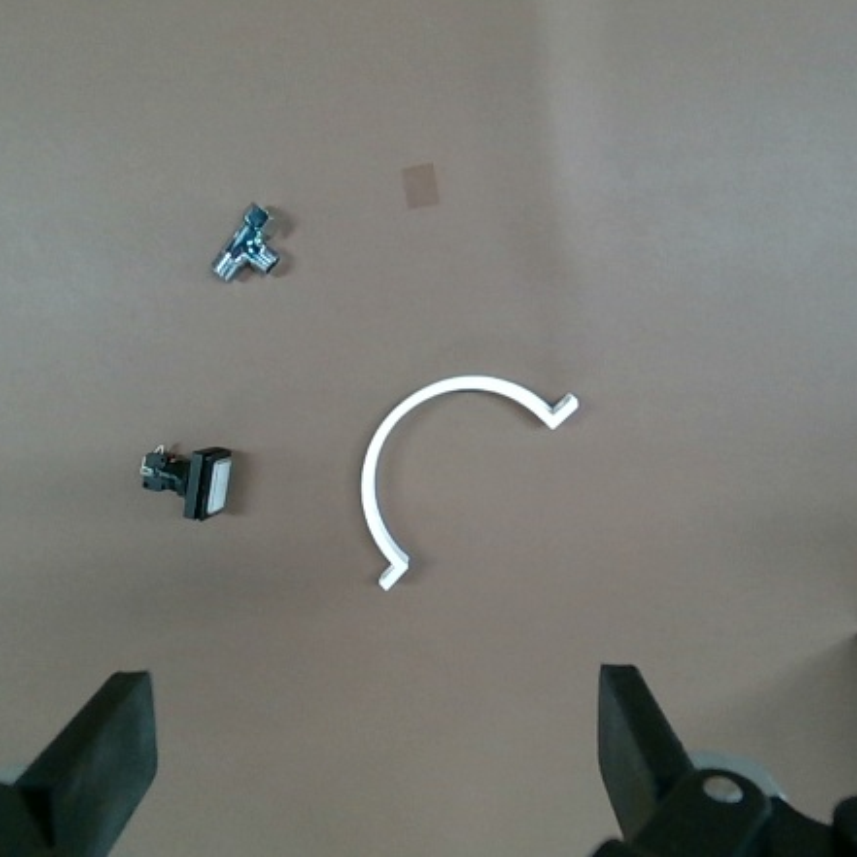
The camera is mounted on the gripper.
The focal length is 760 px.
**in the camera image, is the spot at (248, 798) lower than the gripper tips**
yes

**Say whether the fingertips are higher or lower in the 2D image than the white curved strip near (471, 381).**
lower

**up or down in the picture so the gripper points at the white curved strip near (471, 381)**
up

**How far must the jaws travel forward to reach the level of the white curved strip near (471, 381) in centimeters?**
39.3

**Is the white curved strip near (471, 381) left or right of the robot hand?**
right

